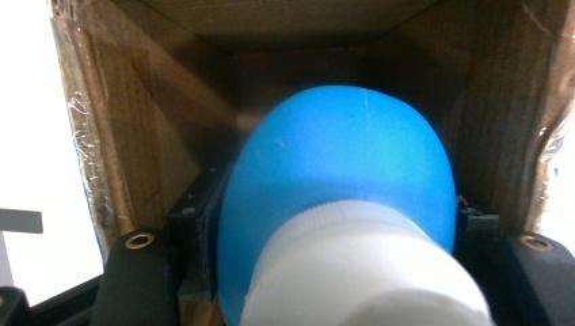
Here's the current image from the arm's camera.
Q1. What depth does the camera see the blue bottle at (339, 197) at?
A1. 2.7 in.

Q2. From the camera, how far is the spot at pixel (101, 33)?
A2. 2.4 in from the camera.

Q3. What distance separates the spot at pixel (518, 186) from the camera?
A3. 2.4 in, roughly.

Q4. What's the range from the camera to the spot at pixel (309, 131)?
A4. 2.8 in, roughly.

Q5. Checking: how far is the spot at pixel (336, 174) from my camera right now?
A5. Depth: 2.7 in.

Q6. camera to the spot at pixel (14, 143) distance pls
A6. The spot at pixel (14, 143) sits about 9.7 in away.

